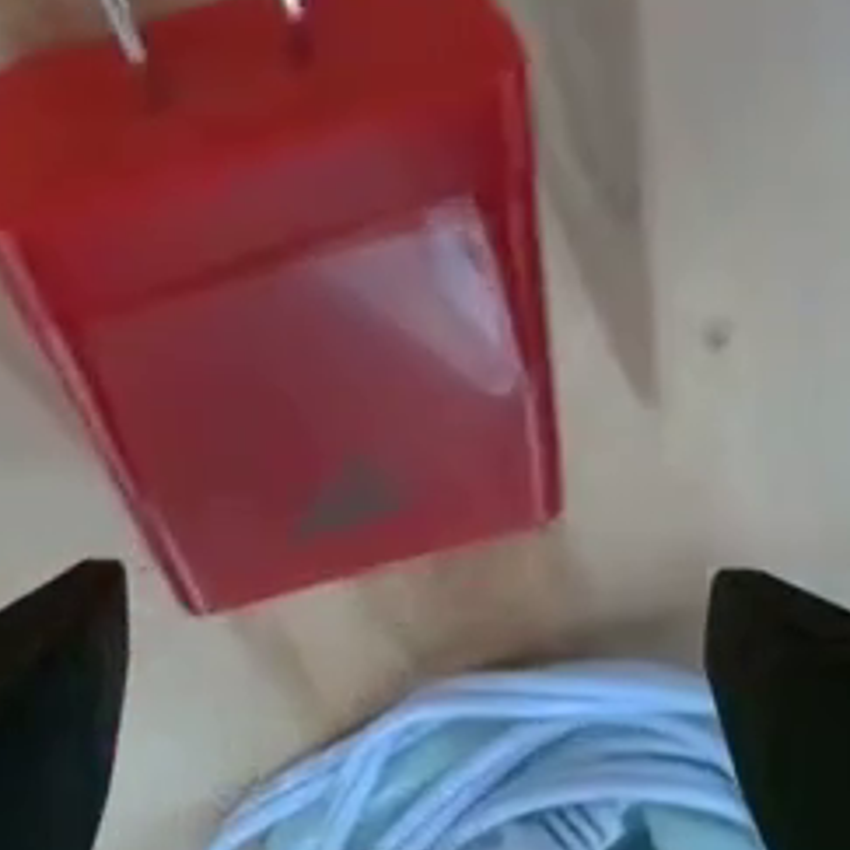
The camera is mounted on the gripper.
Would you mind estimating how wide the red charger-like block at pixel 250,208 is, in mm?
roughly 42 mm
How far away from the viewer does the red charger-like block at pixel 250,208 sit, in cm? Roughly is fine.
roughly 9 cm
